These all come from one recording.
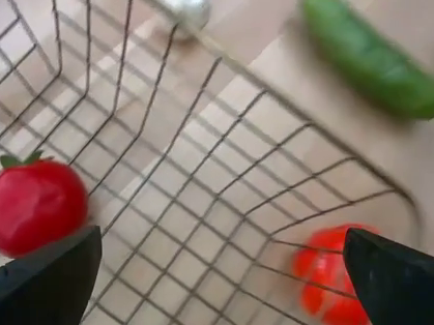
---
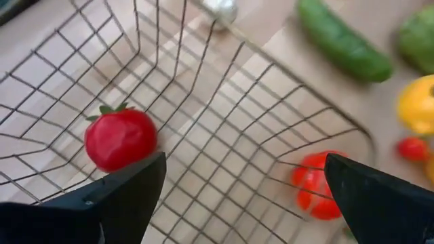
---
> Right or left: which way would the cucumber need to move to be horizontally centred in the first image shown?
left
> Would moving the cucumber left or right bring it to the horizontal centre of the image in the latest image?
left
